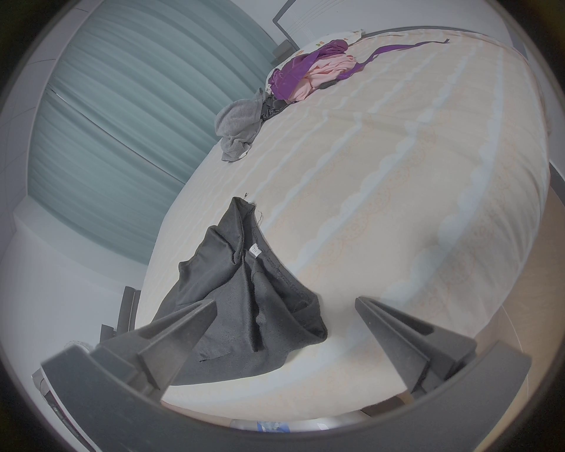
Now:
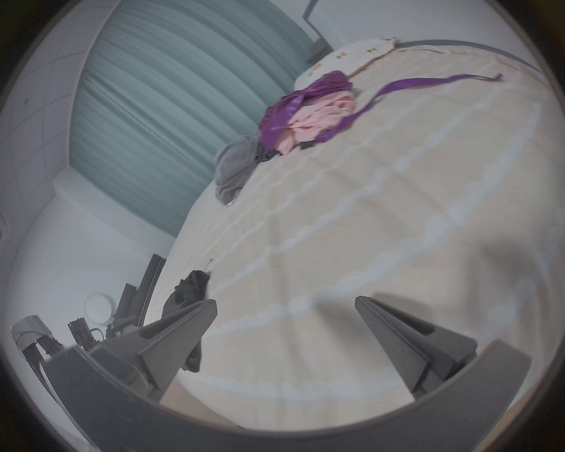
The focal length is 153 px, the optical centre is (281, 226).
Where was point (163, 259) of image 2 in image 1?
[138, 290]
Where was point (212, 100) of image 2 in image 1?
[180, 103]
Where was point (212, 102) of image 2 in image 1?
[180, 104]
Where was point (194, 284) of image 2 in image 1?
[233, 221]
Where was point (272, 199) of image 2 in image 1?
[320, 110]
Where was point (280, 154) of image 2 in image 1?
[295, 101]
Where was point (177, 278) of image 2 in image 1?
[172, 273]
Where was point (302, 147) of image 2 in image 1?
[322, 88]
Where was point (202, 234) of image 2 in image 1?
[202, 206]
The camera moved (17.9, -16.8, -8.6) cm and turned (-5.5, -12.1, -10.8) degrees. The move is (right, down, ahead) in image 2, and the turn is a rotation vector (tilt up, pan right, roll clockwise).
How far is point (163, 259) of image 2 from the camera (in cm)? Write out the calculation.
Same point in image 1: (138, 290)
Lens distortion: too large to triangulate
Depth by eye ≈ 216.6 cm
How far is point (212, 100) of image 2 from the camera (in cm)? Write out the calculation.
Same point in image 1: (180, 103)
Lens distortion: too large to triangulate
Depth by eye ≈ 110.1 cm
